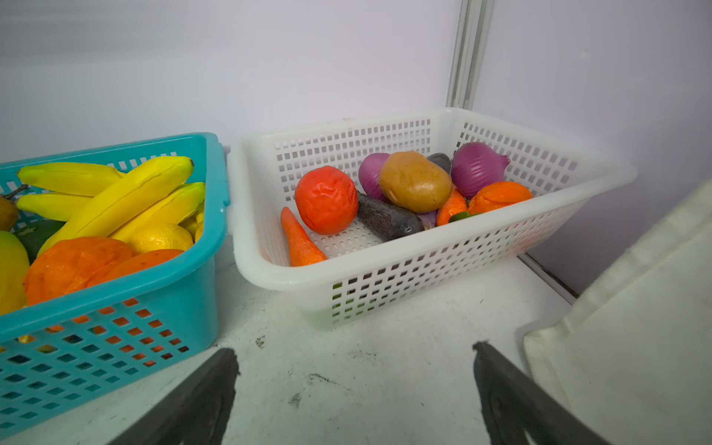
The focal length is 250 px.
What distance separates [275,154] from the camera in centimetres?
33.3

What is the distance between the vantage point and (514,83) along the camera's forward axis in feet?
1.086

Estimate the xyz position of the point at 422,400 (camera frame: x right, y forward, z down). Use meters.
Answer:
(0.050, 0.175, 0.121)

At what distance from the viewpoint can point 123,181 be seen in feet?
0.806

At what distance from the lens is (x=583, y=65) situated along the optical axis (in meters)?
0.255

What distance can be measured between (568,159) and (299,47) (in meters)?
0.344

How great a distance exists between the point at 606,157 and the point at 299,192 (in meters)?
0.310

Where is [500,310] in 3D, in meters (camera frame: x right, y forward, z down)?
(0.138, 0.230, 0.082)

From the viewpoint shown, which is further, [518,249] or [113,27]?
[113,27]

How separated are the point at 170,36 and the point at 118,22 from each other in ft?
0.163

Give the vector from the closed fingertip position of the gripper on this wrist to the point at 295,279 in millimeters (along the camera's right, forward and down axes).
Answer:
(-27, 30, -21)

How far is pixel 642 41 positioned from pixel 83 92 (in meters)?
0.576

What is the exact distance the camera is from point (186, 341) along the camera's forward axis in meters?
0.181

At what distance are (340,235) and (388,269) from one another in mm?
139

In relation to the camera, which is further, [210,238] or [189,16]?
[189,16]

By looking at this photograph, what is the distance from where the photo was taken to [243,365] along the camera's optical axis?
19.7 cm

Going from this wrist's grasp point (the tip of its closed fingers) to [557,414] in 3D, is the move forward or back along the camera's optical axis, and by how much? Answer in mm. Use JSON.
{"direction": "back", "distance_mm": 33}

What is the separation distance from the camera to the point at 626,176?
0.691ft

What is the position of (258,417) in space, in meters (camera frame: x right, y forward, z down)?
(-0.063, 0.169, 0.128)

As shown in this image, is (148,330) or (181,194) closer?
(148,330)

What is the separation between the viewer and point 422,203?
263mm

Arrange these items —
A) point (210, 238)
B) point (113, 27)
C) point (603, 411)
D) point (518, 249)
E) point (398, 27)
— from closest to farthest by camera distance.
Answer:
point (210, 238), point (603, 411), point (518, 249), point (113, 27), point (398, 27)

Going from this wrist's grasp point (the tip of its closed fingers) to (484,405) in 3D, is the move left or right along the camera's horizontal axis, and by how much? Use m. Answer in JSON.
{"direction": "right", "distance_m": 0.047}

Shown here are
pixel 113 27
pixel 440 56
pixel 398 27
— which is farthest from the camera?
pixel 440 56

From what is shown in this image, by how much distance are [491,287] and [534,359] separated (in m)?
0.068

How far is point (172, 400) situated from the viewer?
68mm

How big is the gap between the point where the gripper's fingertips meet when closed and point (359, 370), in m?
0.115
